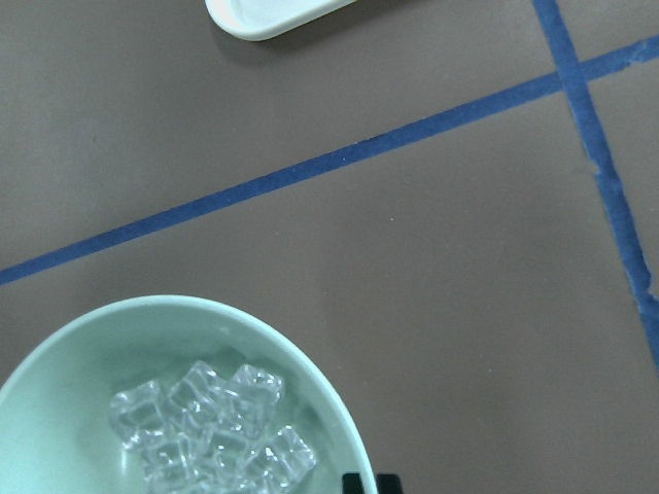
1. Width across the ice at <138, 422>, please.
approx. 2.2 cm
2. The ice at <138, 422> — depth?
approx. 19.6 cm
